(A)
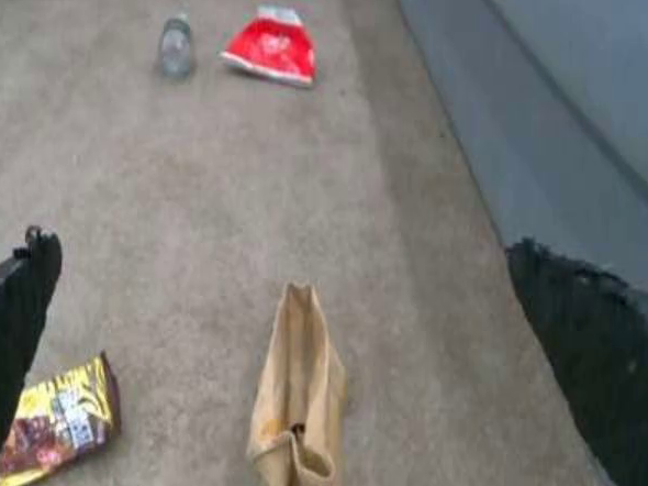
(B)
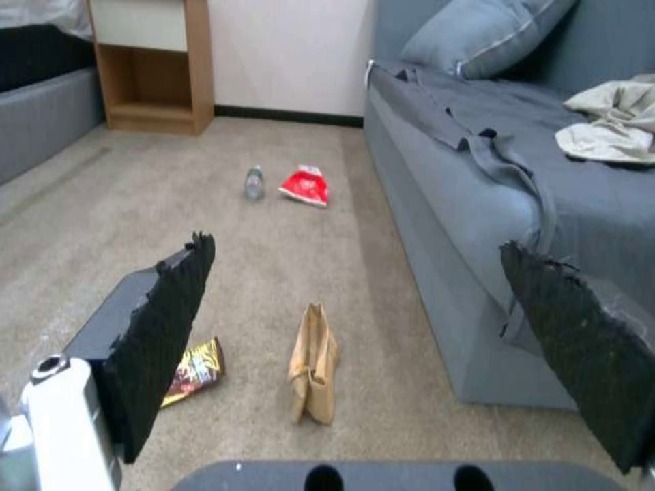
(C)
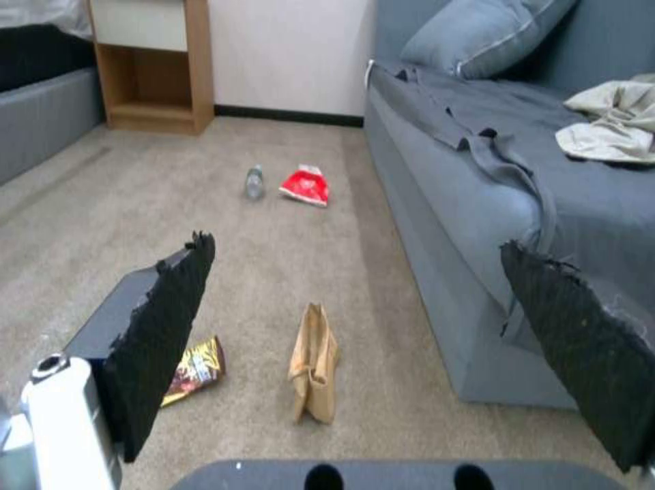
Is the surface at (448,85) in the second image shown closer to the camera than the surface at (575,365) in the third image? No
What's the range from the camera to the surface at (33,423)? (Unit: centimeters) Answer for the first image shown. 43.1 centimetres
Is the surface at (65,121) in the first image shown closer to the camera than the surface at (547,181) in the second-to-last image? No
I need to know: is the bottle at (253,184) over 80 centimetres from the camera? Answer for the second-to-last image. Yes
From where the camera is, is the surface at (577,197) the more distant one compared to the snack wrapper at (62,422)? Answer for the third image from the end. Yes
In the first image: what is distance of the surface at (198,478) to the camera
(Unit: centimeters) 43.2 centimetres
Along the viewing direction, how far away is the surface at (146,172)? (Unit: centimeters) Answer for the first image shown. 72.9 centimetres
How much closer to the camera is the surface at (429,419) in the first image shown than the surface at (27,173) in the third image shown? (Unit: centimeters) 60.6 centimetres
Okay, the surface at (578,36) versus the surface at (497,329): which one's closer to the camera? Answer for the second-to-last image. The surface at (497,329)
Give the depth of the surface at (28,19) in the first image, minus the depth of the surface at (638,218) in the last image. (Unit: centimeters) 68.8 centimetres
